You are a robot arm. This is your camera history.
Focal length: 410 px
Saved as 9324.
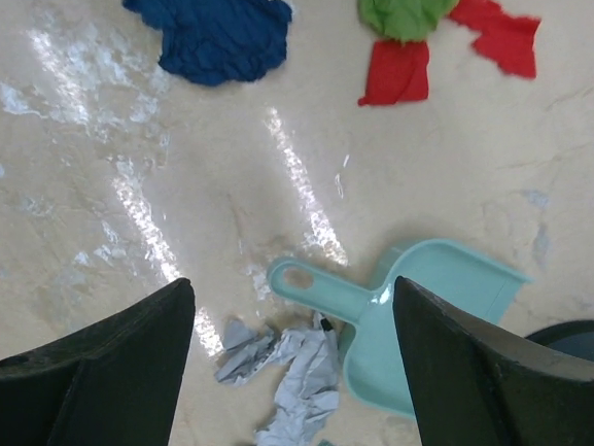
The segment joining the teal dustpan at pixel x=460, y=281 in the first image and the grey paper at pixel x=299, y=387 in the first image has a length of 154 millimetres.
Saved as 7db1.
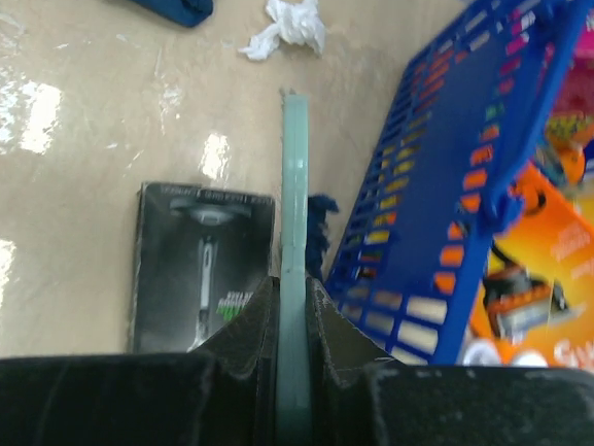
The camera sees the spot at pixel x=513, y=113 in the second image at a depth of 215 millimetres.
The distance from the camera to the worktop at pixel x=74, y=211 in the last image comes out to 306 millimetres.
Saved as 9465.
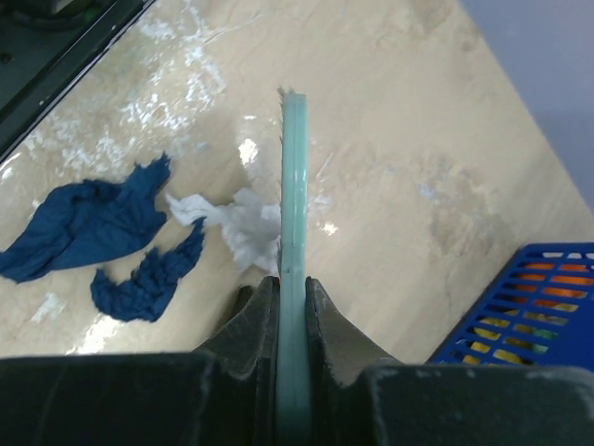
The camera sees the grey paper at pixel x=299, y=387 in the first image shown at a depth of 318 millimetres.
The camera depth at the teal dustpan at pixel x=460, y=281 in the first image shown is 321 millimetres.
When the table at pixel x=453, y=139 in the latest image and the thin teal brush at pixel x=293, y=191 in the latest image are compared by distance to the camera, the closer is the thin teal brush.
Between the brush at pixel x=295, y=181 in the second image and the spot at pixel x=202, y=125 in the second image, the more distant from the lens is the spot at pixel x=202, y=125 in the second image.
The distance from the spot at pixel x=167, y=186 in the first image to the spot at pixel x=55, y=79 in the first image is 98 millimetres.
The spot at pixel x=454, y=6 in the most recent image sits 373 millimetres from the camera.
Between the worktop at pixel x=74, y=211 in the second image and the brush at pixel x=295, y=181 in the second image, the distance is 235 millimetres.
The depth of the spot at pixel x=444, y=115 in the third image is 375 millimetres.
